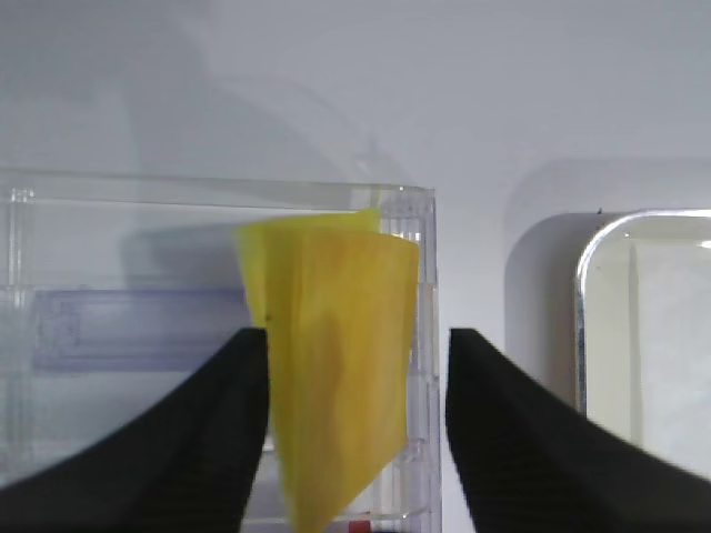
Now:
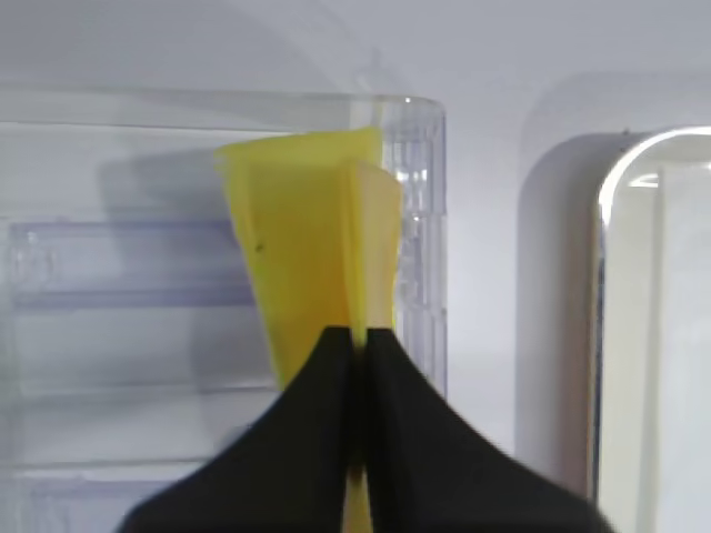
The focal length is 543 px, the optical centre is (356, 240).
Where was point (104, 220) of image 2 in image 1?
[125, 287]
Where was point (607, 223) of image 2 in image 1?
[583, 296]
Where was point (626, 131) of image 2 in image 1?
[599, 211]
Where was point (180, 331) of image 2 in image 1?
hidden
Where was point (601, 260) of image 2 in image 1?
[581, 331]
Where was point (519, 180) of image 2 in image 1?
[504, 255]
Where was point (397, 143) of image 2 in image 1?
[393, 219]
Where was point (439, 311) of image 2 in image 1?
[432, 377]
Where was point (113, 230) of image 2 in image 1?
[131, 297]
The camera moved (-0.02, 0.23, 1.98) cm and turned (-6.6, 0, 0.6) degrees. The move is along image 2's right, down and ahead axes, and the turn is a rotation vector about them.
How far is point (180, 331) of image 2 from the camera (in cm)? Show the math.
Same point in image 1: hidden, so can't triangulate
Depth ≈ 22.3 cm
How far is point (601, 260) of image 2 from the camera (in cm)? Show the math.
Same point in image 1: (581, 331)
Lens distortion: small
Without the rotation = (581, 331) rotated by (6.6, 0, -0.6) degrees = (579, 265)
Shift in x = 579 - 601 = -22 px
Pixels from centre = 579 - 356 = 223 px
Depth = (focal length · move right - pixels from centre · move ahead) / shift = (543 · (-0.02) - 223 · 1.98) / (-22) = (-10.86 - 441.54) / (-22) = -452.4 / (-22) = 20.6 cm
